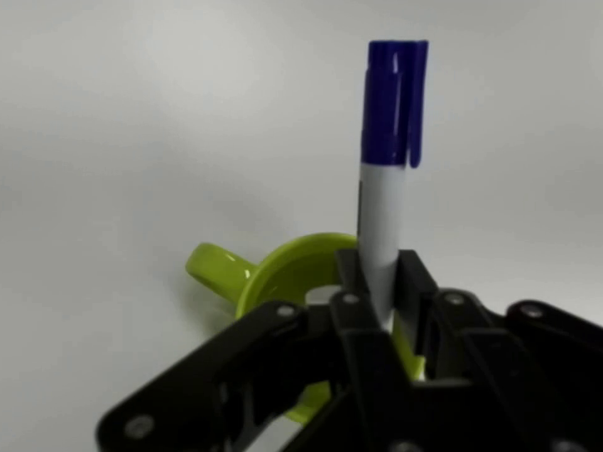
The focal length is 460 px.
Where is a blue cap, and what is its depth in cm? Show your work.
Position in the image: (397, 57)
Endpoints: (390, 164), (397, 41)
Span in the image = sqrt((397 - 390)^2 + (164 - 41)^2) = 123 px
Physical span: about 3.6 cm
Depth = focal length * physical span / span in the image = 460 * 3.6 / 123 = 13.5 cm
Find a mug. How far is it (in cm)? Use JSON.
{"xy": [297, 269], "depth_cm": 22.5}
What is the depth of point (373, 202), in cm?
15.0
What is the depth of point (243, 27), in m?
0.346
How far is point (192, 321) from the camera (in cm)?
29.3
